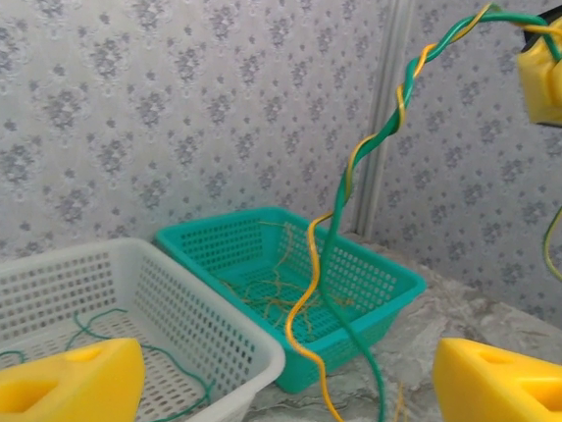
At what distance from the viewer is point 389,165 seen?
92.0 cm

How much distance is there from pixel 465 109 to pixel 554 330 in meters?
0.435

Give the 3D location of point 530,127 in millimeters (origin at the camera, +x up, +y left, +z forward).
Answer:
(152, -450, 689)

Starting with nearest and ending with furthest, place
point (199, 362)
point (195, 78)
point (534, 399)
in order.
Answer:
point (534, 399) → point (199, 362) → point (195, 78)

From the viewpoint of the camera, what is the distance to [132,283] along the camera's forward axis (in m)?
0.569

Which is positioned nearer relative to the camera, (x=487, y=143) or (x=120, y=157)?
(x=120, y=157)

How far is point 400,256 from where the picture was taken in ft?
2.793

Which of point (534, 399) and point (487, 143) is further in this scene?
point (487, 143)

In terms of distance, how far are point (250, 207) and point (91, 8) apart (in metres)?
0.406

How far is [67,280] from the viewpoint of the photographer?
522 mm

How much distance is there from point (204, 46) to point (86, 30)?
0.166 m

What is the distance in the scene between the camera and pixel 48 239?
0.519 metres

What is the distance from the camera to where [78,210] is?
53.5 cm

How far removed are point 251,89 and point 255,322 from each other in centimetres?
40.9

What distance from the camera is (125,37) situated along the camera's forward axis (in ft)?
1.656

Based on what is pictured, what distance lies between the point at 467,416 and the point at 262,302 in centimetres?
56.2

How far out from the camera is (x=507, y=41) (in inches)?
27.31

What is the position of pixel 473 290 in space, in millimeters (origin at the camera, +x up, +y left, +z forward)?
(-154, -371, 736)

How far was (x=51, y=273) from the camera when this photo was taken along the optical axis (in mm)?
508

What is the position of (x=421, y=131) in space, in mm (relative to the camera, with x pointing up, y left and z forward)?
(174, -309, 847)

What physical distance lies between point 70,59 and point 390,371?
573 millimetres

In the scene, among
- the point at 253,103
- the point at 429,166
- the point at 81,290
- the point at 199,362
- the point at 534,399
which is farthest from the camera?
the point at 429,166

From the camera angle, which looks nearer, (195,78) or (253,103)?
(195,78)
